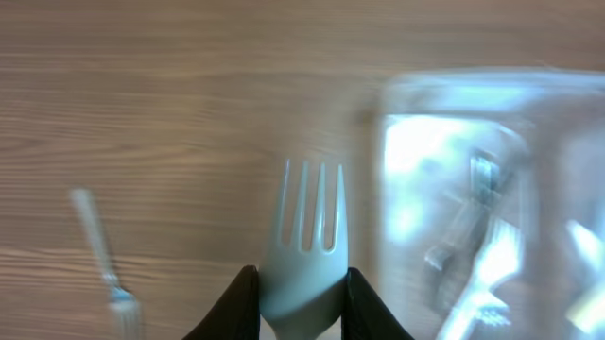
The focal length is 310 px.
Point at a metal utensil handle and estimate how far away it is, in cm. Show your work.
Pixel: (82, 199)
Edges: (79, 188), (112, 287)
Size in pixels = √((112 − 79)² + (287 − 188)²) = 104 px
True size ≈ 11.4 cm
Distance = focal length × true size ÷ size in pixels = 310 × 11.4 ÷ 104 = 34.0 cm
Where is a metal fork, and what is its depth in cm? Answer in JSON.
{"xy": [123, 301], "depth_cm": 33.1}
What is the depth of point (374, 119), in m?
0.33
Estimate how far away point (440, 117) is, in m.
0.33
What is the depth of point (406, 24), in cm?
33.4
